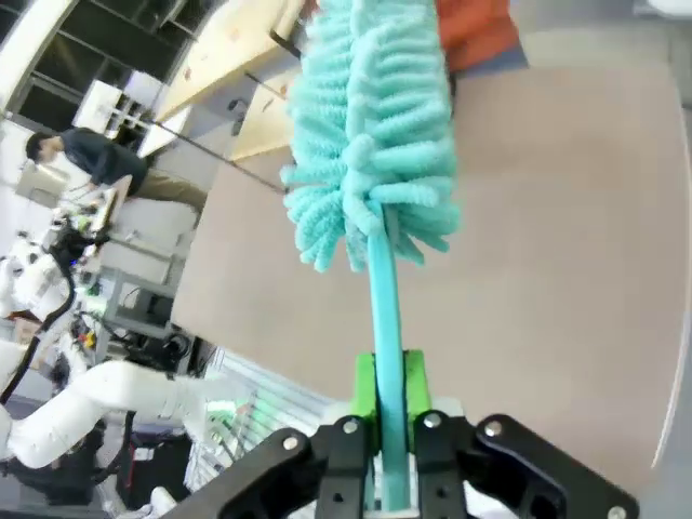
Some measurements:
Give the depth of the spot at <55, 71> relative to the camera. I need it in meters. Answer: About 4.559 meters.
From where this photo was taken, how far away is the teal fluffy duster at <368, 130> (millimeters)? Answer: Close to 145 millimeters.
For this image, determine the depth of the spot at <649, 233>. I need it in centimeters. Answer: Somewhere near 37.0 centimeters.
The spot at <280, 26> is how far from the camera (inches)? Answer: Somewhere near 14.6 inches.
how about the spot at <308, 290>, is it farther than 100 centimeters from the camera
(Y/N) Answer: N
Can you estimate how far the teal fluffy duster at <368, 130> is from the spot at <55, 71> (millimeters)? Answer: Approximately 7072 millimeters.
